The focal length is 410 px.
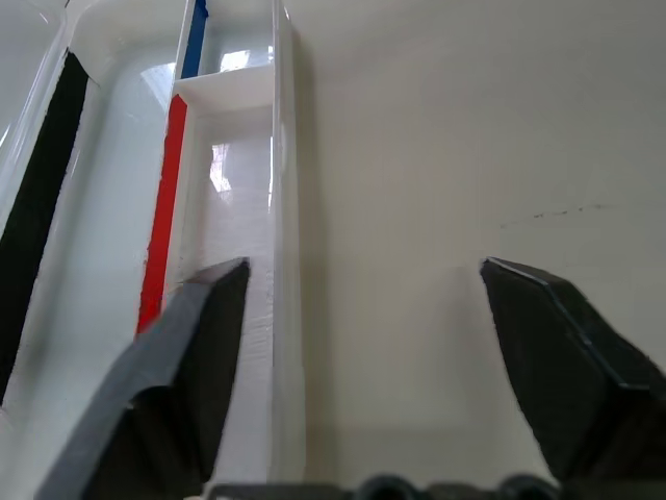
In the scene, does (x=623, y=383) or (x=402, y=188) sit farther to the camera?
(x=402, y=188)

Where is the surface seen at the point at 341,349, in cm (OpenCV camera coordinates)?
(0.2, 2.5, 10.6)

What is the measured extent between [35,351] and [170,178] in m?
0.066

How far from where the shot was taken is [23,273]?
13.2cm

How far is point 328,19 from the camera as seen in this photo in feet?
0.547

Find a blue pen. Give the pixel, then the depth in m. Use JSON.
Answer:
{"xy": [198, 38], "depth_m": 0.161}

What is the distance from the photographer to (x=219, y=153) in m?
0.141

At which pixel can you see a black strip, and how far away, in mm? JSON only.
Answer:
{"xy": [42, 178], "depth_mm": 144}

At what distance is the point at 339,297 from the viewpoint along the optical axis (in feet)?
0.369

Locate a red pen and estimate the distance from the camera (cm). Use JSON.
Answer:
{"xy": [160, 198], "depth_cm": 12.9}

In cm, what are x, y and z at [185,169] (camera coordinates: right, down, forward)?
(-5.0, -2.8, 14.0)

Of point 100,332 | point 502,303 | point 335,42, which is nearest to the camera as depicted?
point 502,303

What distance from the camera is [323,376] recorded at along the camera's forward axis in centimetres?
10.4

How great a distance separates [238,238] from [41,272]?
2.73 inches

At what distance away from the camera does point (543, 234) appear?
11.2 centimetres

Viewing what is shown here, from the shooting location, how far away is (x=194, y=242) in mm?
129

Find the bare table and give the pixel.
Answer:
(467, 134)

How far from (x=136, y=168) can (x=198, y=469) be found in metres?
0.115

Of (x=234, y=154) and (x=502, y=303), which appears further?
(x=234, y=154)

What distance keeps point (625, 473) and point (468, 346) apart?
0.135 feet

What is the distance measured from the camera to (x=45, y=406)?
115 millimetres

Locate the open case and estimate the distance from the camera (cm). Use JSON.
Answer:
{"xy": [238, 124], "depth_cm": 14.5}
